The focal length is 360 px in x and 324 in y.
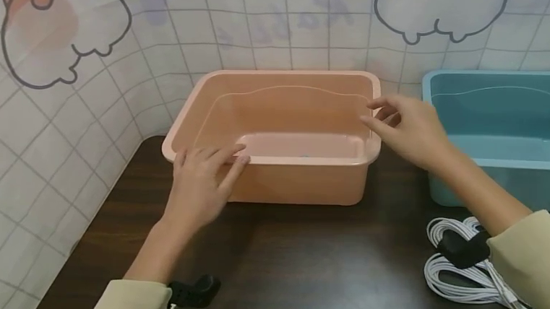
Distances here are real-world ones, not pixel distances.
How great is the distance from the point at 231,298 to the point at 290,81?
1.296 feet

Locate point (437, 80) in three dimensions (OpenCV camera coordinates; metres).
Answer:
(0.295, -0.149, 0.607)

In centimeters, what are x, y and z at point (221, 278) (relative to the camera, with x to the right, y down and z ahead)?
(-7.6, 20.6, 59.1)

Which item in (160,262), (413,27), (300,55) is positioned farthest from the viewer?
(300,55)

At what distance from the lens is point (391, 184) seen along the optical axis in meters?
0.675

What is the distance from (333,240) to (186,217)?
0.257 m

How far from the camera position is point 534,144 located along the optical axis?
2.156 feet

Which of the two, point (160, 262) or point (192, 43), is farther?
point (192, 43)

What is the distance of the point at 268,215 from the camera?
2.159 ft

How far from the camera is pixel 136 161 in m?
0.815

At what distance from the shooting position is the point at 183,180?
476 millimetres

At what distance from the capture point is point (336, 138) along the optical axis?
737mm

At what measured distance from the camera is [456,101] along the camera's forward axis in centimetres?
71.2

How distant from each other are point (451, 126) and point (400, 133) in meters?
0.468

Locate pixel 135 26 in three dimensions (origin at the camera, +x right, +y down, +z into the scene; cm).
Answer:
(-23.5, -24.5, 65.6)

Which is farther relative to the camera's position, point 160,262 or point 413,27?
point 413,27

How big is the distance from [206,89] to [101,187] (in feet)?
0.943

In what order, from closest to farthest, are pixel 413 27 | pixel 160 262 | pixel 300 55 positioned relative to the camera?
pixel 160 262
pixel 413 27
pixel 300 55

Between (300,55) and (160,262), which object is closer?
(160,262)

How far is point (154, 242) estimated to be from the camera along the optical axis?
0.443 metres

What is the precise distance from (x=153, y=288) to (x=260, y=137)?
440 millimetres

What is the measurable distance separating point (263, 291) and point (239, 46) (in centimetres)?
45.5

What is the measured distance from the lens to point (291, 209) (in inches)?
25.93
